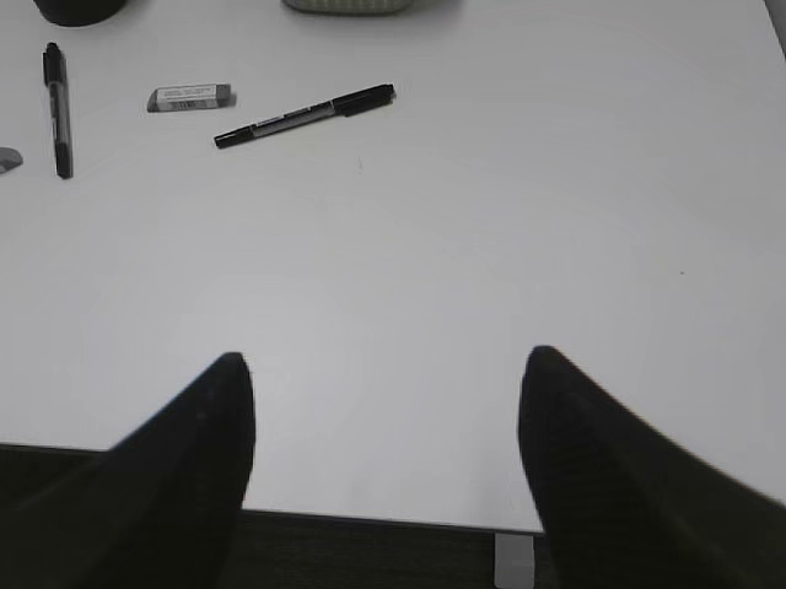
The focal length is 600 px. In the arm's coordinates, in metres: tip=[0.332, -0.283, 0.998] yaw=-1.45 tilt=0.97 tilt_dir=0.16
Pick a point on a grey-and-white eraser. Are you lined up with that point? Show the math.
Grey-and-white eraser: pixel (200, 97)
Spot straight below the gripper: (406, 541)
Offset right in the picture ≈ -0.143 m
Offset up in the picture ≈ 0.306 m
Picture right, in the arm's axes = (cos(yaw), sin(yaw)) = (cos(-1.45), sin(-1.45)) = (0.121, -0.993)
Picture up, in the arm's axes = (-sin(yaw), cos(yaw)) = (0.993, 0.121)
Move = offset right × picture right + offset up × picture up = -0.143 × (0.121, -0.993) + 0.306 × (0.993, 0.121) = (0.287, 0.179) m
Goal = tip + move = (0.332, -0.283) + (0.287, 0.179) = (0.619, -0.104) m
Length of the move = √(0.287² + 0.179²) = 0.338 m
Lined up (within 0.02 m)? 0.338 ≥ 0.02, so no
